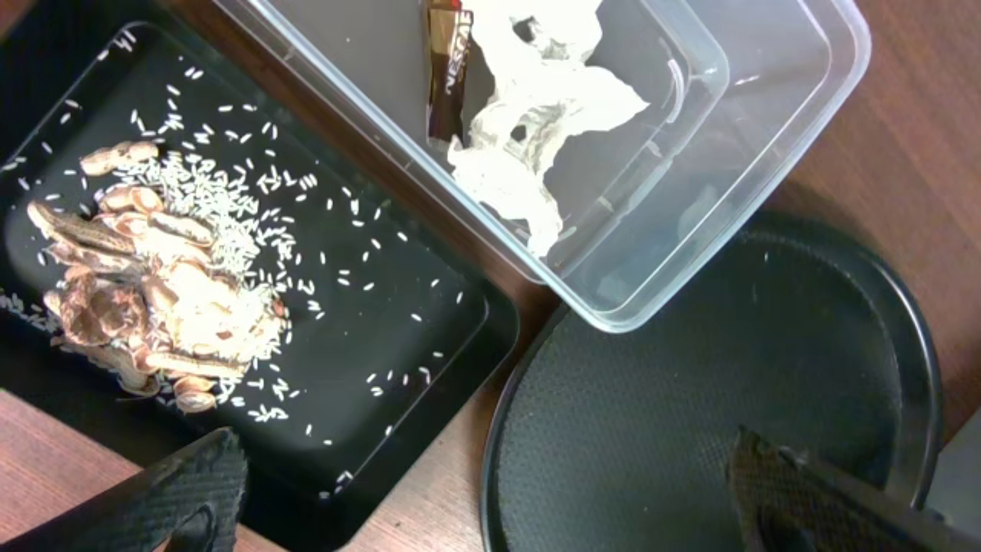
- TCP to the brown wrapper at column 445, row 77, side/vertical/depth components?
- Left: 0.9 in; up: 2.1 in; forward: 7.9 in
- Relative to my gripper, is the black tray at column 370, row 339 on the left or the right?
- Left
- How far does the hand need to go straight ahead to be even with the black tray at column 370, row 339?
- 7.3 in
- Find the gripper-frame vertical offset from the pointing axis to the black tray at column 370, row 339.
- Down: 3.7 in
